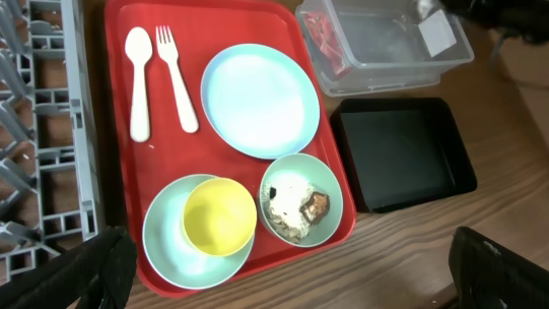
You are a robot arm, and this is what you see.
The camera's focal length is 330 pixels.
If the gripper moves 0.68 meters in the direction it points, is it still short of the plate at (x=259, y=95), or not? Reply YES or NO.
NO
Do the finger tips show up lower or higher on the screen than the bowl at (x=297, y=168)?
lower
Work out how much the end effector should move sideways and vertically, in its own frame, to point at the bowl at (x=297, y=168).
right by 0.007 meters, down by 0.187 meters
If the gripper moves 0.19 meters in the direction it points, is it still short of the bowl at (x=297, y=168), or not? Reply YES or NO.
YES
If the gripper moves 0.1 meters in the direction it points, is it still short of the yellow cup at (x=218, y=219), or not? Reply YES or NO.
YES
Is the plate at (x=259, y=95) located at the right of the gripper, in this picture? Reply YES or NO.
NO
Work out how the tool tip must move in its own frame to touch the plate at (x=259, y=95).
left by 0.051 meters, down by 0.105 meters, forward by 0.401 meters
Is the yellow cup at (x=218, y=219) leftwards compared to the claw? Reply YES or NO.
YES
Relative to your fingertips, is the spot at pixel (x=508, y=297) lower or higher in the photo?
lower
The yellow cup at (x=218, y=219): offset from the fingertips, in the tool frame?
left by 0.076 meters, down by 0.163 meters, forward by 0.193 meters
